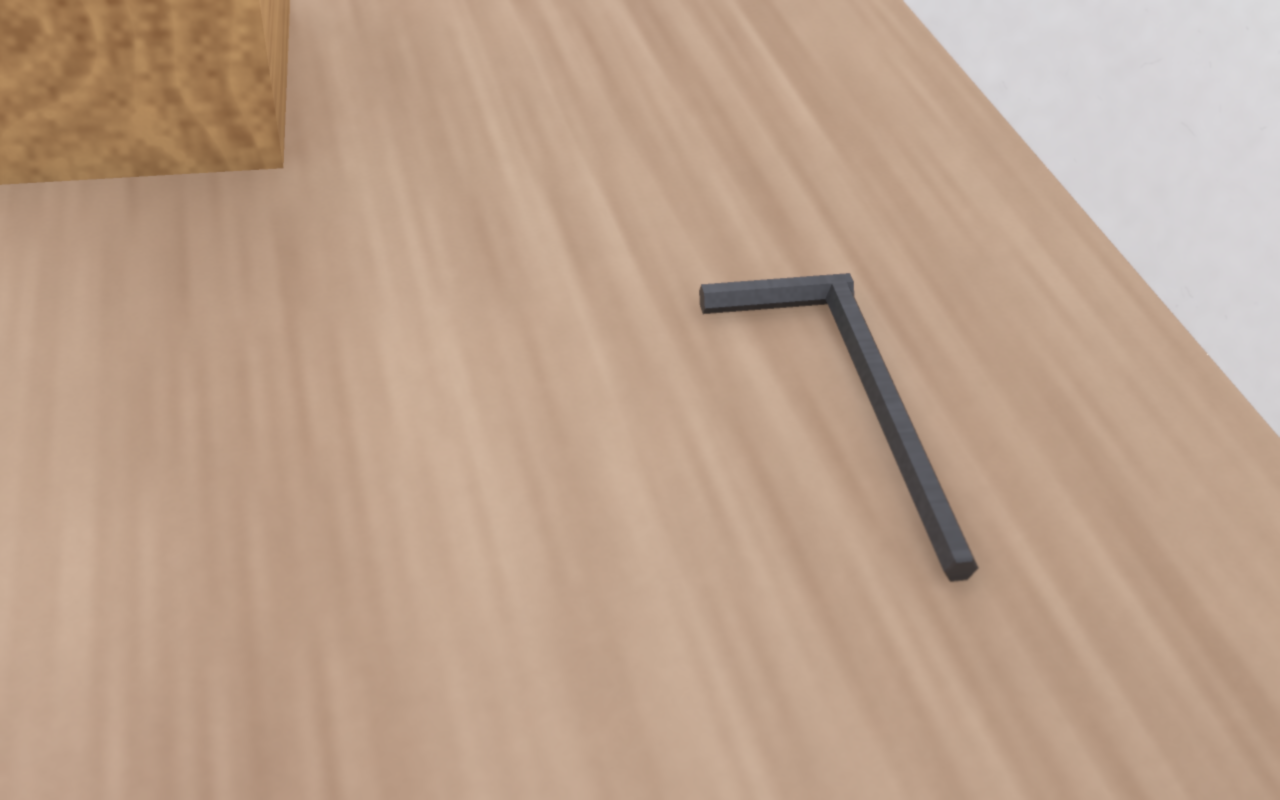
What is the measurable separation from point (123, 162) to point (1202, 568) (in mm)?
186

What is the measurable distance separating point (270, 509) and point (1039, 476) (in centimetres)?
10.6

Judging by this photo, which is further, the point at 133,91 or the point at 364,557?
the point at 133,91

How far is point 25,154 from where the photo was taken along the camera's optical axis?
0.259 m

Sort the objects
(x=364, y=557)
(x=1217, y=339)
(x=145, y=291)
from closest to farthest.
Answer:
(x=364, y=557)
(x=145, y=291)
(x=1217, y=339)

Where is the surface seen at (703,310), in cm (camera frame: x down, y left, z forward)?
(-1.4, -1.0, 23.8)

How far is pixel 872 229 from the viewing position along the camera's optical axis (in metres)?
0.259

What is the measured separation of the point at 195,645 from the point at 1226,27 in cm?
37.1

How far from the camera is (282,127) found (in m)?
0.274

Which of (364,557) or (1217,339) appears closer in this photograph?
(364,557)

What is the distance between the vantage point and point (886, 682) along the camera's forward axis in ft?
0.602

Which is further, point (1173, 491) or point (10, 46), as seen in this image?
point (10, 46)

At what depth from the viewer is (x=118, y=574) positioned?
194 mm

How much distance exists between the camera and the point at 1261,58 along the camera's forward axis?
0.431 metres

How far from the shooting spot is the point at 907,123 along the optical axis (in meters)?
0.287

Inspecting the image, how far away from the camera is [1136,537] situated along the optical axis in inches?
8.02

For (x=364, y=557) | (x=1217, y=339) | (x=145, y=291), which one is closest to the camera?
(x=364, y=557)

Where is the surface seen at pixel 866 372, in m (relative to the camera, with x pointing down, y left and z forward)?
(-0.004, -0.033, 0.224)

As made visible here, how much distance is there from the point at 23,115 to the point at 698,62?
126mm

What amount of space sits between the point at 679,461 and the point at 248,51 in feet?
0.347

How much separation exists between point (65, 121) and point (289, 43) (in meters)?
0.060

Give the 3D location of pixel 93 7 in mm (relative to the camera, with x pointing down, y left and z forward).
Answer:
(-63, 88, 245)

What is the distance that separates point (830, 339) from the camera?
23.5 centimetres
